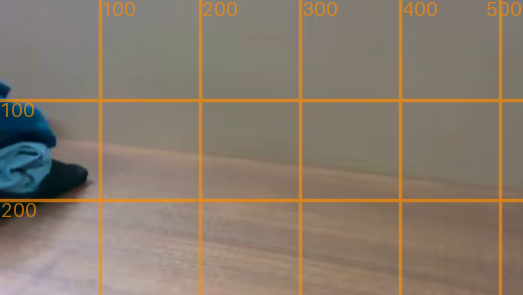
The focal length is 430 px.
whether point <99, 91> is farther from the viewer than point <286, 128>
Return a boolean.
True
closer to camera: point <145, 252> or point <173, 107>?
Point <145, 252>
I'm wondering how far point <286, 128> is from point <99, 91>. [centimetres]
Approx. 32.7 centimeters
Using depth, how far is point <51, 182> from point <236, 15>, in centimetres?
Approx. 33.0 centimeters
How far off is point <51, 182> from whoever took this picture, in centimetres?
Approx. 60.1 centimeters
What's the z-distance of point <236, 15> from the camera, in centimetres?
Approx. 61.7 centimeters
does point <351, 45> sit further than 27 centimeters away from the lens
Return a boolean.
True
